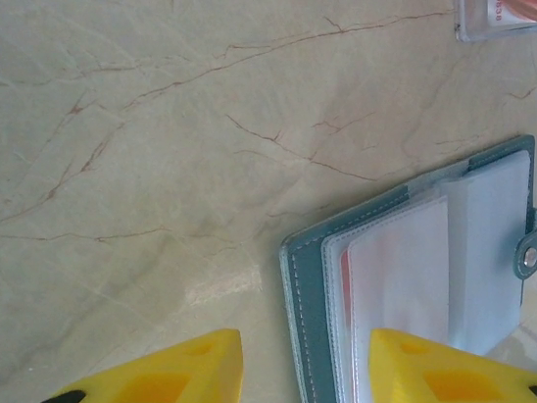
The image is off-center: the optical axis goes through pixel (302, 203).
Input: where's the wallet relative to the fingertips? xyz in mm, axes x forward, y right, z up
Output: (54, 48, 13)
